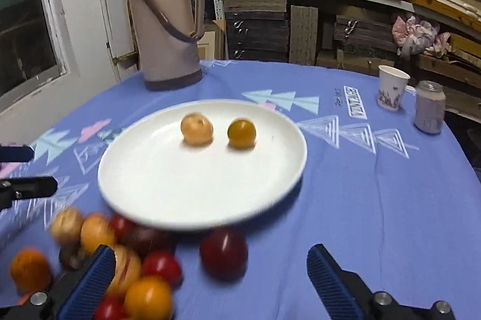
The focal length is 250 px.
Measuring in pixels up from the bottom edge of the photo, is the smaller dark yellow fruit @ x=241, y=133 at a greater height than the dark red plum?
yes
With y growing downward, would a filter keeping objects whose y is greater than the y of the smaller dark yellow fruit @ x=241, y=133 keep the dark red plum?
yes
